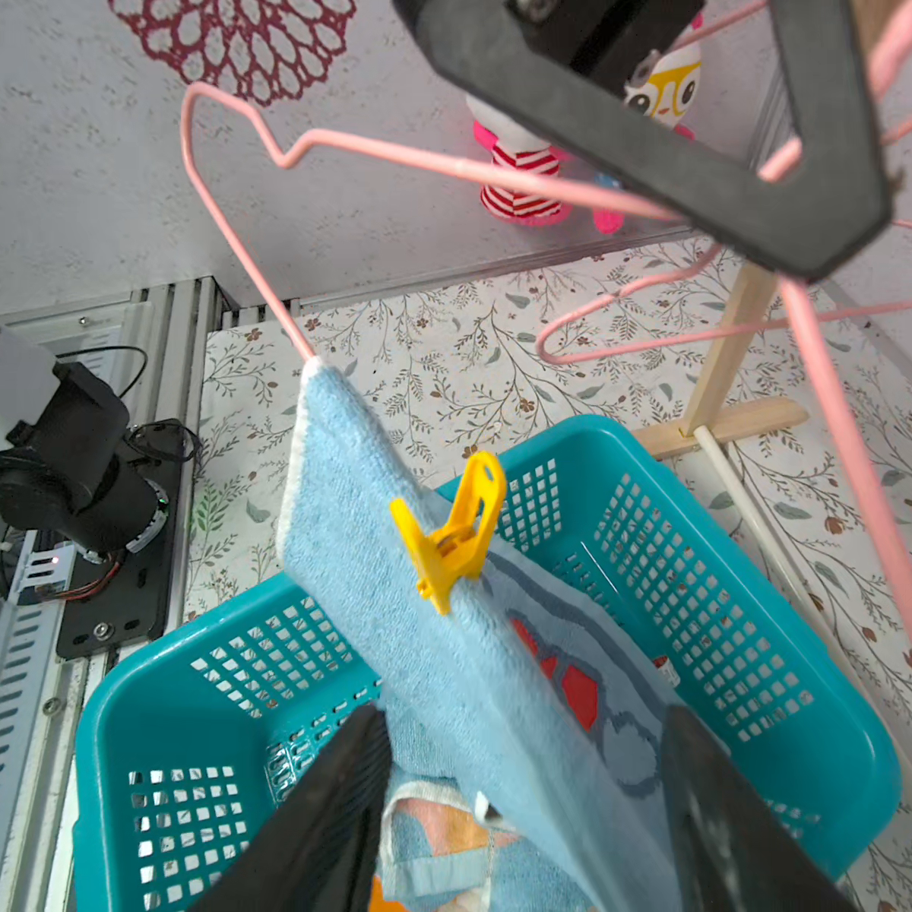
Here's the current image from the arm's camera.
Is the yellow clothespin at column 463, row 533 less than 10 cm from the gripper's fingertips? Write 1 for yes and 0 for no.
1
